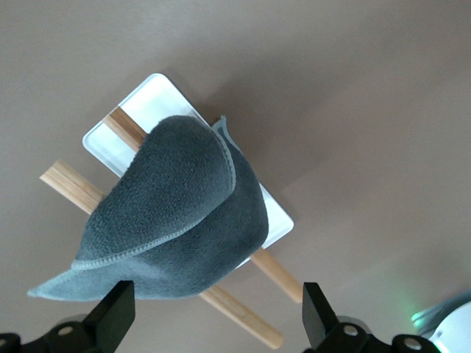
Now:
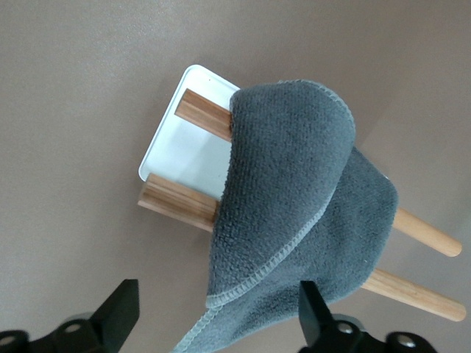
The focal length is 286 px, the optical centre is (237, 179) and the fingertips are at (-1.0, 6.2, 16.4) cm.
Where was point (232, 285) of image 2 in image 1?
[89, 259]
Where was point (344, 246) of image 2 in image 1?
[189, 263]
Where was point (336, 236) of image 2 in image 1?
[187, 254]
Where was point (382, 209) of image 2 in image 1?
[238, 248]
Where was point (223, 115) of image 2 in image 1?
[138, 136]
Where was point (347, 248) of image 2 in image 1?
[191, 265]
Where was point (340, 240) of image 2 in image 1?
[188, 258]
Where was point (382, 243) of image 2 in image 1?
[224, 272]
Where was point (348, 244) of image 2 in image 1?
[193, 263]
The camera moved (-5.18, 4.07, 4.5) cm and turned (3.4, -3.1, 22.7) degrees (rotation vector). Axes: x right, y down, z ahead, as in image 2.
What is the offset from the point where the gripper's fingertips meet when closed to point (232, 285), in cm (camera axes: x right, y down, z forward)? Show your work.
In image 1: (89, 259)
Lens distortion: small
Corrected for the turn = (89, 259) rotated by (-3.4, 3.1, -22.7) degrees = (150, 324)
Shift in x = 150 − 232 = -82 px
Pixels from centre = 150 − 237 = -87 px
Depth = (focal length × move right − pixels from centre × move ahead) ÷ shift = (286 × (-5.18) − (-87) × 4.5) ÷ (-82) = (-1481.48 − (-391.5)) ÷ (-82) = -1089.98 ÷ (-82) = 13.3 cm
Right of the camera = (x − centre x) × depth ÷ focal length = (232 − 237) × 13.3 ÷ 286 = -0.2 cm
Down from the camera = (y − centre y) × depth ÷ focal length = (285 − 179) × 13.3 ÷ 286 = 4.9 cm
From the fingertips = (right, down, depth) − fingertips = (-0.2, 4.9, 13.3) − (-1.0, 6.2, 16.4) = (0.8, -1.3, -3.1) cm
If I closed now, would that point be between the fingertips? maybe
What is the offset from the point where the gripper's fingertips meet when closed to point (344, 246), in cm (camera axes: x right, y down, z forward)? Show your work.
In image 1: (189, 263)
Lens distortion: small
Corrected for the turn = (189, 263) rotated by (-3.4, 3.1, -22.7) degrees = (244, 290)
Shift in x = 244 − 344 = -100 px
Pixels from centre = 244 − 237 = 7 px
Depth = (focal length × move right − pixels from centre × move ahead) ÷ shift = (286 × (-5.18) − 7 × 4.5) ÷ (-100) = (-1481.48 − 31.5) ÷ (-100) = -1512.98 ÷ (-100) = 15.1 cm
Right of the camera = (x − centre x) × depth ÷ focal length = (344 − 237) × 15.1 ÷ 286 = 5.6 cm
Down from the camera = (y − centre y) × depth ÷ focal length = (246 − 179) × 15.1 ÷ 286 = 3.5 cm
From the fingertips = (right, down, depth) − fingertips = (5.6, 3.5, 15.1) − (-1.0, 6.2, 16.4) = (6.6, -2.7, -1.3) cm
If I closed now, would that point be between the fingertips? no
